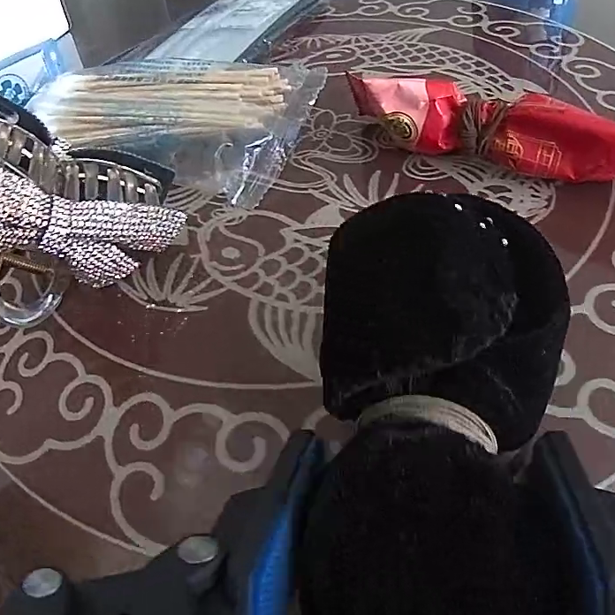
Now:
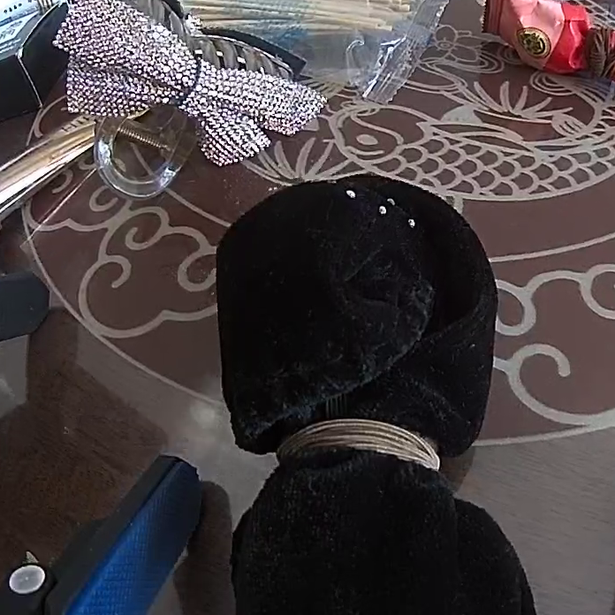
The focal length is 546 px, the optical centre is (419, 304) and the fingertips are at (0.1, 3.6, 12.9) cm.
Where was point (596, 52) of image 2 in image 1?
[466, 130]
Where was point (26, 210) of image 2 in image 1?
out of view
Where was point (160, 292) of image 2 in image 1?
[45, 419]
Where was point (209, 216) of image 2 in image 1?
[86, 341]
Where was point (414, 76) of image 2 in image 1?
[284, 174]
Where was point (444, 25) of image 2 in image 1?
[323, 110]
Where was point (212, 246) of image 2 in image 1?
[88, 374]
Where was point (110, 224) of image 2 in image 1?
[6, 349]
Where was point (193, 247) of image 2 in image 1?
[73, 375]
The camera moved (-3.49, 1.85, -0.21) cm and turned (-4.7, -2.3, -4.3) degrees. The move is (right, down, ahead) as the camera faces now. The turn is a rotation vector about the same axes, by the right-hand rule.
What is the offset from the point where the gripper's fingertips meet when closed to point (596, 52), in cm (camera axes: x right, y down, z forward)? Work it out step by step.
In image 1: (466, 130)
Lens distortion: too large to triangulate
Estimated depth ≈ 16.9 cm
Right of the camera ≈ 6.2 cm
Down from the camera ≈ -8.8 cm
Offset = (right, down, depth) − fingertips = (6.2, -8.8, 16.9) − (0.1, 3.6, 12.9) = (6.1, -12.4, 4.0) cm
Would the fingertips close on that exact spot? no
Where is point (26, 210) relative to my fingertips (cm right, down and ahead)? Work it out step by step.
In image 1: out of view, so can't triangulate
Estimated depth ≈ 16.0 cm
Right of the camera ≈ -14.5 cm
Down from the camera ≈ -3.5 cm
Offset = (right, down, depth) − fingertips = (-14.5, -3.5, 16.0) − (0.1, 3.6, 12.9) = (-14.6, -7.1, 3.1) cm
Would the fingertips close on that exact spot? no
